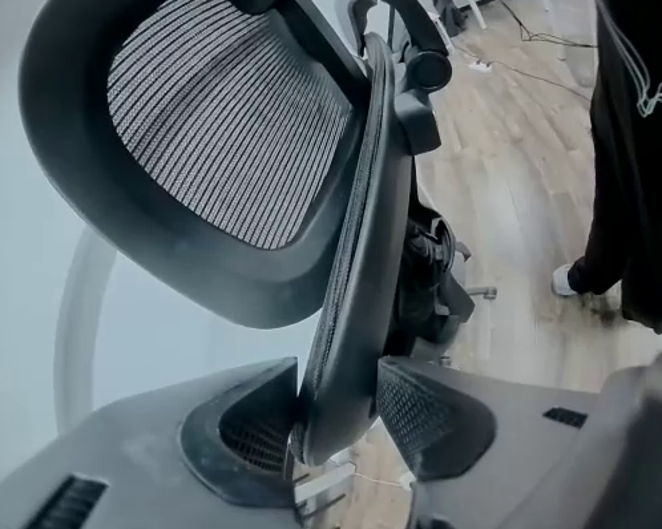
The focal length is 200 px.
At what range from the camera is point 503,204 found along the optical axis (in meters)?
0.818

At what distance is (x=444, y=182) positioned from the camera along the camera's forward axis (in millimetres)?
1109

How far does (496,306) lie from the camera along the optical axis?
2.446ft

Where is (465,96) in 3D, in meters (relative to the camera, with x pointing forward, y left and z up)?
(1.079, -1.031, 1.284)

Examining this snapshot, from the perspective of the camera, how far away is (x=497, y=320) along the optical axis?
2.363 ft

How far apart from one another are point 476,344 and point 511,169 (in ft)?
3.065

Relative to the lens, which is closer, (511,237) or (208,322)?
(511,237)

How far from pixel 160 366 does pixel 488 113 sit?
2424 mm

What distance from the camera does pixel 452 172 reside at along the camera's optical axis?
107.9 centimetres

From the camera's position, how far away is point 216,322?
973mm

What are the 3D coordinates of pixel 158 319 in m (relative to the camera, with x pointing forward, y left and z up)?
(0.795, 0.844, -0.275)

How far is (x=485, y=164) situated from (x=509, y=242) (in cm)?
50.4

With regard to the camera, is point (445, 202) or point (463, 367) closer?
point (463, 367)

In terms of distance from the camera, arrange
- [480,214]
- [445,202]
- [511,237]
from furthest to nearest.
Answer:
[445,202]
[480,214]
[511,237]

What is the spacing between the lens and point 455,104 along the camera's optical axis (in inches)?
44.85

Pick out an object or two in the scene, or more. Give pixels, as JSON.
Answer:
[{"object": "mesh headrest", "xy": [212, 121]}, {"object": "backrest", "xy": [356, 269]}]

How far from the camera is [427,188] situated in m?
1.192

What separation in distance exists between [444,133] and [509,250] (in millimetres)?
974
